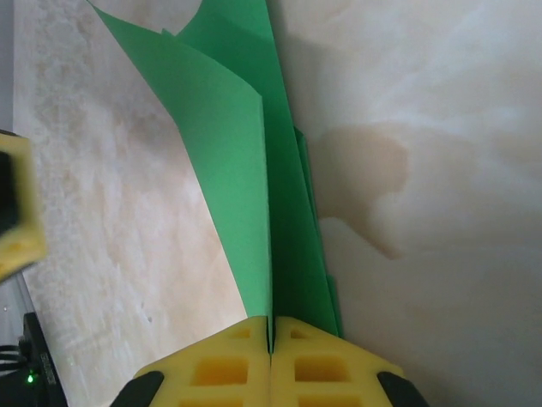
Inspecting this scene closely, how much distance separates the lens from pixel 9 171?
6.2cm

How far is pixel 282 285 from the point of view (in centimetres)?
9.7

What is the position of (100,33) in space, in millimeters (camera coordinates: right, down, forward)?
(-103, -102, 202)

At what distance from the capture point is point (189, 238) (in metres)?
0.137

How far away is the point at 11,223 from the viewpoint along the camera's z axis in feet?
0.204

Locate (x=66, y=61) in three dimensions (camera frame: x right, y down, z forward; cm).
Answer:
(-15.7, -10.9, 25.7)

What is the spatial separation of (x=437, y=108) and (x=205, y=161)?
79 millimetres

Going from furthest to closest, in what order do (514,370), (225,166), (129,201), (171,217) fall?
(129,201) > (171,217) > (225,166) > (514,370)

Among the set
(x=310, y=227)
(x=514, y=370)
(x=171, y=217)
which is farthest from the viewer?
(x=171, y=217)

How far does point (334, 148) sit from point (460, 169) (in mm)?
30

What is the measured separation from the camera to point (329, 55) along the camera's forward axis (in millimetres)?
86

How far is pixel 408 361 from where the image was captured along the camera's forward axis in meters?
0.074

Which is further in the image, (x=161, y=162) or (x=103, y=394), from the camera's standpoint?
(x=103, y=394)

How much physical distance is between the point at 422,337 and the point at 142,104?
0.503ft

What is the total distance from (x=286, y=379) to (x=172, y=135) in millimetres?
112

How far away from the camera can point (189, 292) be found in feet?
0.456

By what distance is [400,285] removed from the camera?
0.075 metres

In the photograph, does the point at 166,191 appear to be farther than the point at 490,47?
Yes

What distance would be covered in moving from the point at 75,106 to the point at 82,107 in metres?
0.019

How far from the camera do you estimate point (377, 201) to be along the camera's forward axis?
78mm

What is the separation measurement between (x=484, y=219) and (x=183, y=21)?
0.128 metres

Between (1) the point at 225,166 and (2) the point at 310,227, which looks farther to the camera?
(1) the point at 225,166

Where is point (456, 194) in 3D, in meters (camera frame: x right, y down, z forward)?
(0.036, -0.002, 0.066)
